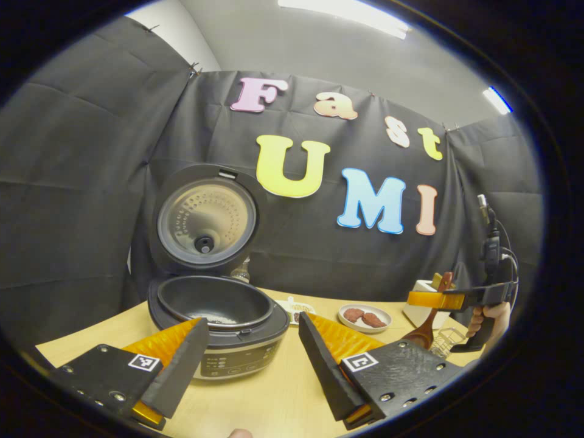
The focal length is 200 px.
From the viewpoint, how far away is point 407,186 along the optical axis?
926 millimetres

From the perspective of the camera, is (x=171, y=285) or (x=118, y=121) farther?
(x=118, y=121)

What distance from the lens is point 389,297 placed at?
926mm

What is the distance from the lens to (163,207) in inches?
11.50

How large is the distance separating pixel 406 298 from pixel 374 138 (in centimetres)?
104.2

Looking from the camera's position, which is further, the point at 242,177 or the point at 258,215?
the point at 258,215

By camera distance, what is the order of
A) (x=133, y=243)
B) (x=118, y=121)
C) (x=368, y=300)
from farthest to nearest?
(x=368, y=300) > (x=133, y=243) > (x=118, y=121)

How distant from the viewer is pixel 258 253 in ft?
2.800

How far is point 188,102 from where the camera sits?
0.835 m

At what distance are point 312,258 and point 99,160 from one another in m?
1.074

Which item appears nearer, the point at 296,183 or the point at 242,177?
the point at 242,177

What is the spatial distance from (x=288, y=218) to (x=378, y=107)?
0.937 meters

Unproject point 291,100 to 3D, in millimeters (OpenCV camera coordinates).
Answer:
(32, -760, 919)

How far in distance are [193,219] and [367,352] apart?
379 millimetres

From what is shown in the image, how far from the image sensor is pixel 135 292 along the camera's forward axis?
0.688 m

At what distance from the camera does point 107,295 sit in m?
0.487

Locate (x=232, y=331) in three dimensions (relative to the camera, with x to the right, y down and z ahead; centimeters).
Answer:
(-7.5, 18.0, 22.0)

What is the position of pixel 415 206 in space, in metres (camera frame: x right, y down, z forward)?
(0.700, -0.082, 0.929)

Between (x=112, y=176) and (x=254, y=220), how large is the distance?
2.296ft

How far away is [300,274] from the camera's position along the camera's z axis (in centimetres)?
87.7

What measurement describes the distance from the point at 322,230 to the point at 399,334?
2.018 feet

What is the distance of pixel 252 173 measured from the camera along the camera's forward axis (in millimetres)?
873

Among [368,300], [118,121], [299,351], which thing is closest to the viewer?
[299,351]
